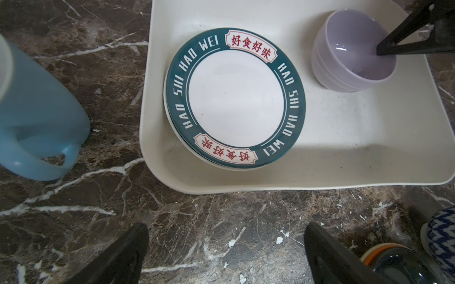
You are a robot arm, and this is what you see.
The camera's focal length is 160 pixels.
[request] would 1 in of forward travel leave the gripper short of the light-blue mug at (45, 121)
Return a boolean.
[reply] True
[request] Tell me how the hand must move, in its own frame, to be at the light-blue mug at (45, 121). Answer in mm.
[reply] 143 mm left; 44 mm up; 62 mm forward.
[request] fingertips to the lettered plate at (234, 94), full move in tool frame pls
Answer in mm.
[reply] 15 mm right; 45 mm up; 156 mm forward.
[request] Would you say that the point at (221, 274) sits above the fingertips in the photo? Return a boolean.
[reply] False.
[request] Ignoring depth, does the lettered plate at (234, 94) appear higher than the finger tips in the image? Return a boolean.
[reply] True.
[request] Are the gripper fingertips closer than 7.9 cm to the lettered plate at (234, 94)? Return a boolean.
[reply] False
